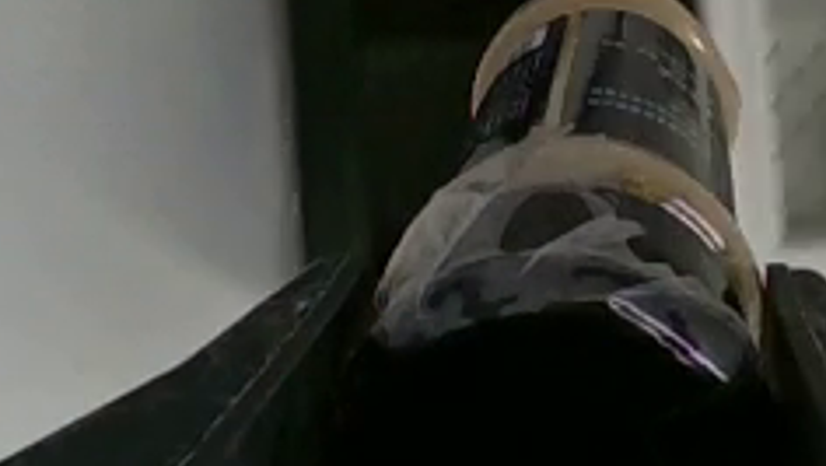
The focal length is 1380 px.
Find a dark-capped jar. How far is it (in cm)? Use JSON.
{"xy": [565, 457], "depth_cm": 11.6}
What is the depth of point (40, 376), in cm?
43.8
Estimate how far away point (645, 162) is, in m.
0.14
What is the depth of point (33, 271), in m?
0.44
